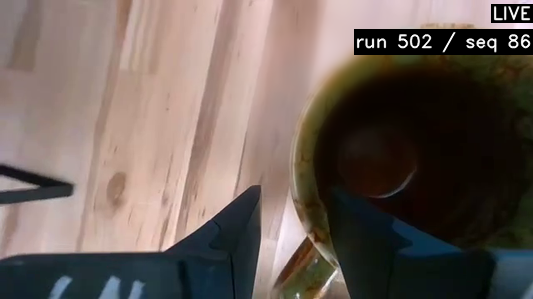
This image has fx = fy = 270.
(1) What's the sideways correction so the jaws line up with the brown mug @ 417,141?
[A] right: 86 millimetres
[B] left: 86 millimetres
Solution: [A] right: 86 millimetres
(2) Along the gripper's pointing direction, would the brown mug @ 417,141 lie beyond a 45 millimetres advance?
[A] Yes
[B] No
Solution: [A] Yes
